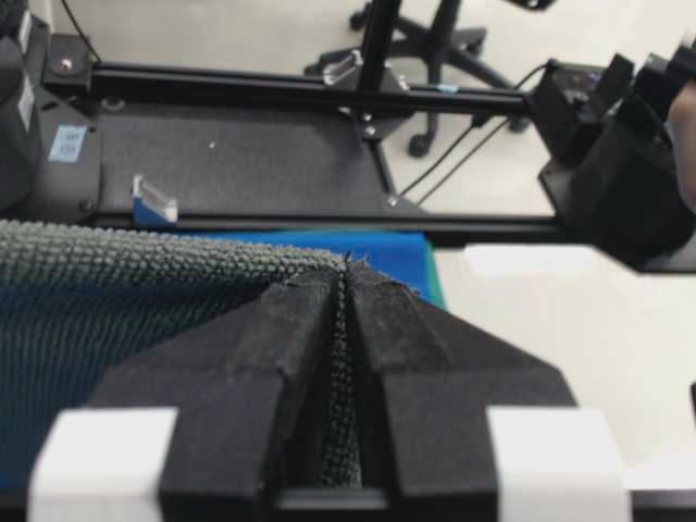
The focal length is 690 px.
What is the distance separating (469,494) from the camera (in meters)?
0.064

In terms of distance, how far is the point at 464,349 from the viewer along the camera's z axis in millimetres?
89

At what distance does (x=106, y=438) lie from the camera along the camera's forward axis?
7.0 cm

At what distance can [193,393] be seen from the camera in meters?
0.077

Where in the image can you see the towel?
[119, 284]

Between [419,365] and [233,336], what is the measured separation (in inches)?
1.07

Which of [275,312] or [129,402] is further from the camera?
[275,312]

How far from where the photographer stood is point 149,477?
66 millimetres

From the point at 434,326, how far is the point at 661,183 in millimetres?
358

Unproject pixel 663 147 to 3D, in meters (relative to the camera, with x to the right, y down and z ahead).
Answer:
(0.192, -0.064, 0.402)

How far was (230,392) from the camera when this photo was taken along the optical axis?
0.078 metres

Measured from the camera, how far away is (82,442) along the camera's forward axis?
0.229ft

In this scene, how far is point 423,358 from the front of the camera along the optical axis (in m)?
0.086

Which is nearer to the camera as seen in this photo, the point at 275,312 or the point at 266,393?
the point at 266,393

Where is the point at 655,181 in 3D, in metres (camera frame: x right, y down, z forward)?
(0.189, -0.045, 0.407)

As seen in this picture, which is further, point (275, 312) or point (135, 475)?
point (275, 312)

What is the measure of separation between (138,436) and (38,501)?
11 mm
